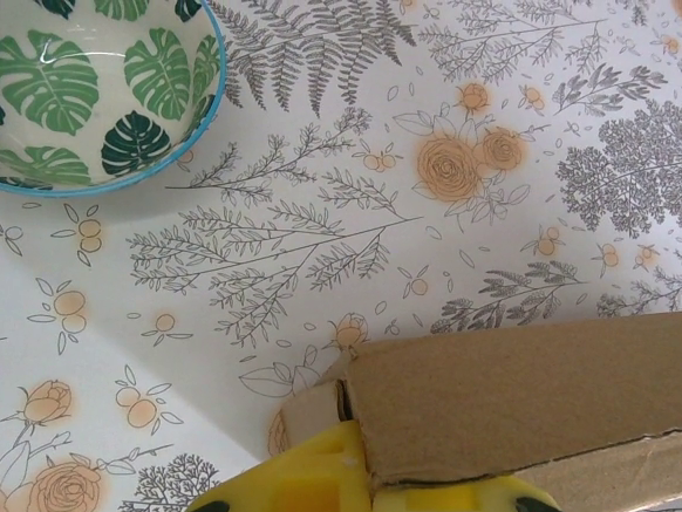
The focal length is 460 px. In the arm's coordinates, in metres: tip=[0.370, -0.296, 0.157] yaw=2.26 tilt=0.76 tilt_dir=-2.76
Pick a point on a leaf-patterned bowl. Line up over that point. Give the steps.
Leaf-patterned bowl: at (91, 82)
Going straight down, the gripper lands at: (298, 425)
Gap right in the picture ≈ -0.106 m
Gap up in the picture ≈ 0.164 m
Picture right, in the arm's axes = (cos(yaw), sin(yaw)) = (cos(2.26), sin(2.26)) = (-0.636, 0.772)
Picture up, in the arm's axes = (-sin(yaw), cos(yaw)) = (-0.772, -0.636)
Move = gap right × picture right + gap up × picture up = -0.106 × (-0.636, 0.772) + 0.164 × (-0.772, -0.636) = (-0.059, -0.186) m
Goal = tip + move = (0.370, -0.296) + (-0.059, -0.186) = (0.311, -0.482) m
Length of the move = √((-0.059)² + (-0.186)²) = 0.195 m
Lined up before moving (within 0.02 m)? 0.195 ≥ 0.02, so no
